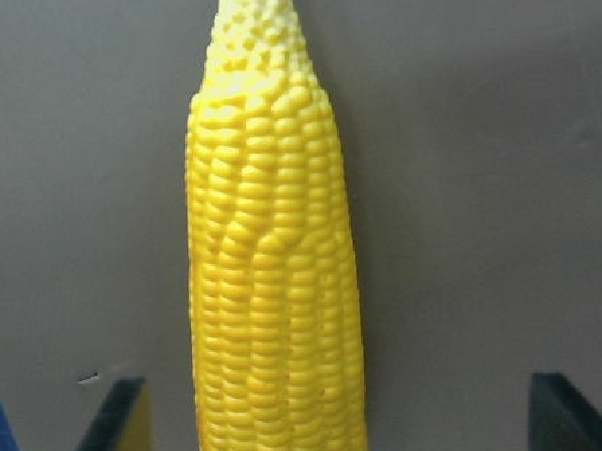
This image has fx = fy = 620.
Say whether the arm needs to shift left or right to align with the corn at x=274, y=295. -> left
